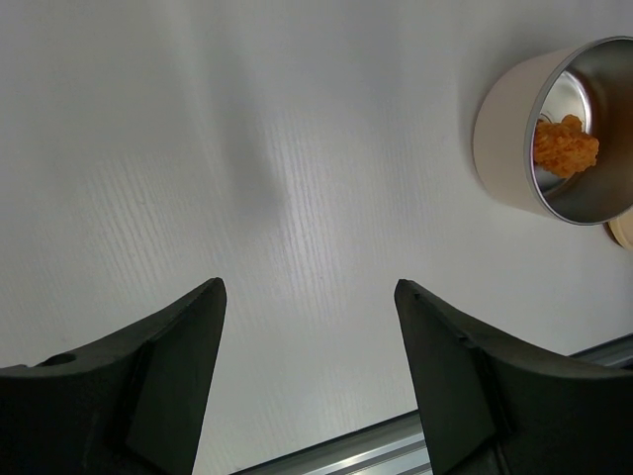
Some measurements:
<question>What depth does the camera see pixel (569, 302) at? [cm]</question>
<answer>35.5 centimetres</answer>
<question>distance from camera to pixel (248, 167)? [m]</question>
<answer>0.255 metres</answer>
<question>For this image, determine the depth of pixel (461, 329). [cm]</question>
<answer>9.6 centimetres</answer>
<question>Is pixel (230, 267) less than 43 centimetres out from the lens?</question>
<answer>yes</answer>
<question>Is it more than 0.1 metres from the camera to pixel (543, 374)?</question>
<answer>no</answer>
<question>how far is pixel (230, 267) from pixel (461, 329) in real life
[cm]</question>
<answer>19.9 centimetres</answer>
